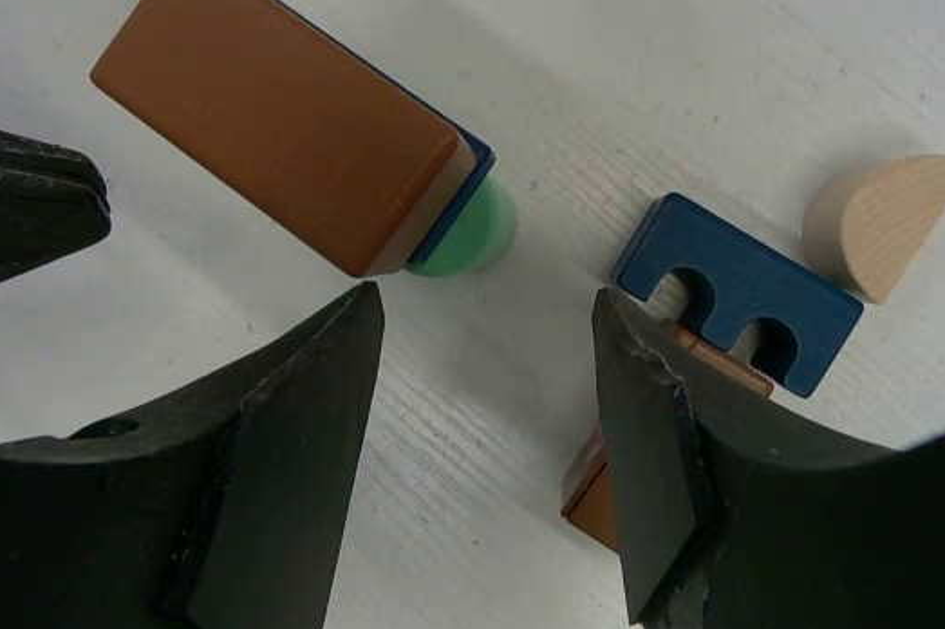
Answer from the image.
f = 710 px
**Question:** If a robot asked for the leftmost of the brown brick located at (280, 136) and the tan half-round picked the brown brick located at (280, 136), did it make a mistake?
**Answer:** No

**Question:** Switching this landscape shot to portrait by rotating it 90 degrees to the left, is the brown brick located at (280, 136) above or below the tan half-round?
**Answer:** Below

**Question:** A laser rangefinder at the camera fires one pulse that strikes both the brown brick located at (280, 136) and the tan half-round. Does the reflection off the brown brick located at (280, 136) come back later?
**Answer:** No

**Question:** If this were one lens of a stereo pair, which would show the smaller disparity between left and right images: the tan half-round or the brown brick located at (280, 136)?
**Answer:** The tan half-round

